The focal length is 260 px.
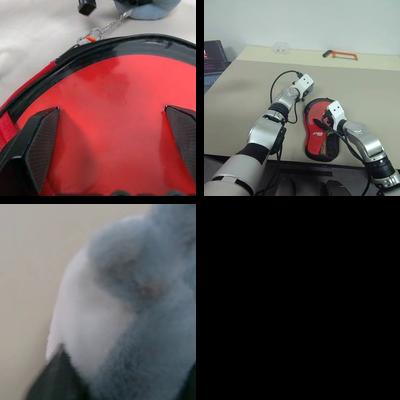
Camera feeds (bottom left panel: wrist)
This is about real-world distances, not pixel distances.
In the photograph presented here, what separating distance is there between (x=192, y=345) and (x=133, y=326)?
0.018 metres

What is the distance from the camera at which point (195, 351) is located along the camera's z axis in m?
0.071

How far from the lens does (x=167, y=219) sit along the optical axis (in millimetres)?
68

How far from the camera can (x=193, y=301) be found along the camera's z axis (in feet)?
0.237

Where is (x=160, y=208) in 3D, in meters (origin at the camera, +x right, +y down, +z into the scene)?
(0.016, -0.024, 0.069)

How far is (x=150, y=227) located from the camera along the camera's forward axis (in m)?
0.067

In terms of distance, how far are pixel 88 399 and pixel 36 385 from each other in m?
0.014

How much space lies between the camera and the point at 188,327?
0.069 m

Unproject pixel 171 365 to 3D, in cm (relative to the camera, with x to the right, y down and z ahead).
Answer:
(1.9, 1.7, 6.8)

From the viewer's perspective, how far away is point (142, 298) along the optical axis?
2.65 inches

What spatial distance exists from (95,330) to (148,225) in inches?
1.19

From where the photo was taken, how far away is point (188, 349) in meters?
0.070

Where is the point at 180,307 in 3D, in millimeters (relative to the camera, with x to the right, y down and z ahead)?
(22, 1, 69)

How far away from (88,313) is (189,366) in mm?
31

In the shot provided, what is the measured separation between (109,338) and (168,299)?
1.8 cm

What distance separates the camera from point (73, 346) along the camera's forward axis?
3.03 inches

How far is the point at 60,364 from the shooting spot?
0.074 meters
